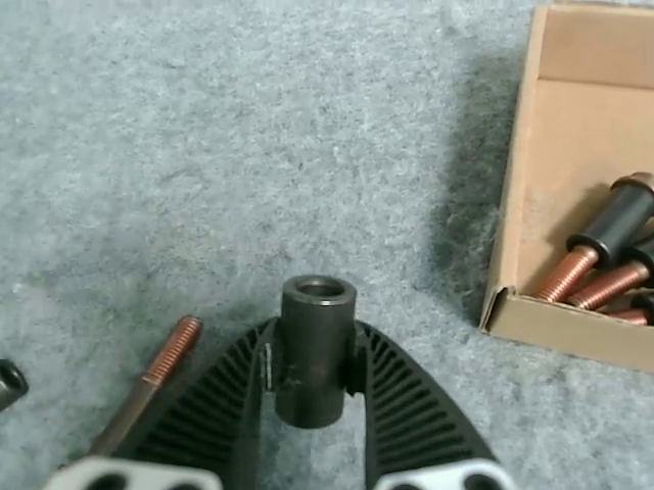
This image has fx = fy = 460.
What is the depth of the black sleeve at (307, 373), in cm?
12.3
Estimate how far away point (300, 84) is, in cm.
25.4
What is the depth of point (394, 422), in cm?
9.0
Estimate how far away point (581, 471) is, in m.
0.14
